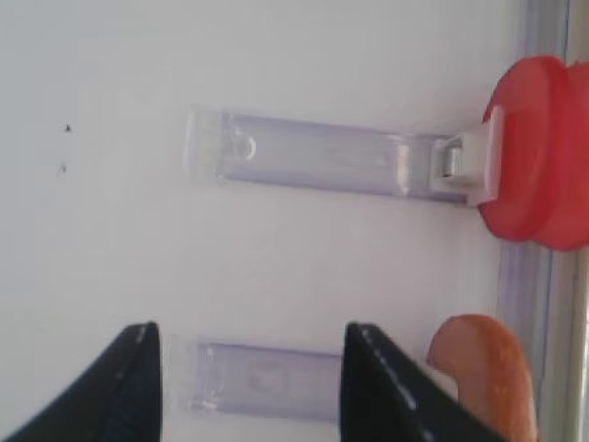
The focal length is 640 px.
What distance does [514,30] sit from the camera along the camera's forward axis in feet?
1.13

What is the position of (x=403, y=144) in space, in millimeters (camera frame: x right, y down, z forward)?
(56, -39, 337)

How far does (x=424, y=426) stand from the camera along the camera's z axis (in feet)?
0.27

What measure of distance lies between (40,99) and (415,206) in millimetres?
200

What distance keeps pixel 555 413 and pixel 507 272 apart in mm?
74

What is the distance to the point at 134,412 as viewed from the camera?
0.10 metres

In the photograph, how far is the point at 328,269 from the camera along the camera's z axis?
0.33 metres

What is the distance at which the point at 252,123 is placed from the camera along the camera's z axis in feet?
1.08

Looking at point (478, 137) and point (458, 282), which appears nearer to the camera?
point (478, 137)

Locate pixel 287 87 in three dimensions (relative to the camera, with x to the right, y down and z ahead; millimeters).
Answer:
(-3, -70, 333)

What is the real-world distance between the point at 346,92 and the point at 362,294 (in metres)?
0.10

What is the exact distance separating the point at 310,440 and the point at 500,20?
0.24 metres

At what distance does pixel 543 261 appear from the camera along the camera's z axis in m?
0.34

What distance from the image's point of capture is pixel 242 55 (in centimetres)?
33.1

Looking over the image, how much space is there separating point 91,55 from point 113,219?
86 mm

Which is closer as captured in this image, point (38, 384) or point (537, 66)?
point (537, 66)

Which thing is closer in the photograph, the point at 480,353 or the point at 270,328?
the point at 480,353

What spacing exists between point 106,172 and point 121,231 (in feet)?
0.10

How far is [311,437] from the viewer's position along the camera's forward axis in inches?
12.83

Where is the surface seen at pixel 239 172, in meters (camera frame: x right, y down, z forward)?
(-0.028, -0.025, 0.328)

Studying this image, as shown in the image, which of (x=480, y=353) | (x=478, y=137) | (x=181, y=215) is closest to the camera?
(x=480, y=353)

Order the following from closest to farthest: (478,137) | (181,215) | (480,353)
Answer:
(480,353) → (478,137) → (181,215)

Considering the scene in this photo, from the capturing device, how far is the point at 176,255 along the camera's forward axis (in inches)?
12.71
